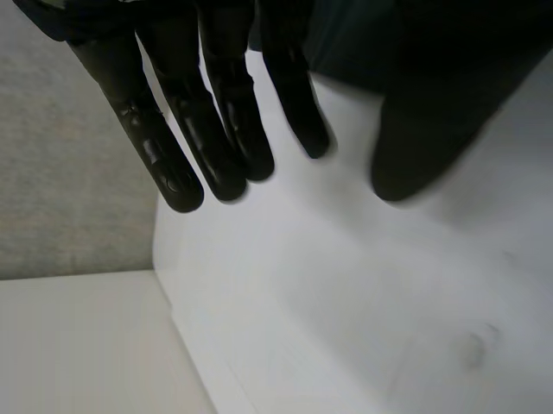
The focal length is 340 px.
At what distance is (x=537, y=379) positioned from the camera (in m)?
0.117

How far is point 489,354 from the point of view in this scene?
0.417 ft

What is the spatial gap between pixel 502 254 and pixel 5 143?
707mm

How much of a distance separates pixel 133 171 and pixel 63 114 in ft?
0.514

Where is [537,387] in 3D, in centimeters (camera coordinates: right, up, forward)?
(9.0, -6.2, 11.7)

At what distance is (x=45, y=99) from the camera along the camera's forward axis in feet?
1.849

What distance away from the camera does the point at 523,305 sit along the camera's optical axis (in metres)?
0.121

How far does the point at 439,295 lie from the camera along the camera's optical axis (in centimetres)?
14.0

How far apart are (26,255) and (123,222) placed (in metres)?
0.184

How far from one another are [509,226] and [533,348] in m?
0.043

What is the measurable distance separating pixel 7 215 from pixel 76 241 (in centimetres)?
12.4

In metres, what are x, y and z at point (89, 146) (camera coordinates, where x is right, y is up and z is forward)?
(-0.351, 0.119, 0.629)

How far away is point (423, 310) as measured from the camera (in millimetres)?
144

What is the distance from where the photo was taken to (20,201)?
24.08 inches

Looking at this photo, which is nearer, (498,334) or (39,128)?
(498,334)

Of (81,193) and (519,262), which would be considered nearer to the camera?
(519,262)

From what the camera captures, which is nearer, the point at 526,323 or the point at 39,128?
the point at 526,323

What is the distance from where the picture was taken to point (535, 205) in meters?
0.119

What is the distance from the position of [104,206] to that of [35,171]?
135mm

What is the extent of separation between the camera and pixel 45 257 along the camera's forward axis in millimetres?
670

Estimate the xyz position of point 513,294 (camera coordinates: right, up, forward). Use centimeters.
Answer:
(8.6, -3.1, 12.3)
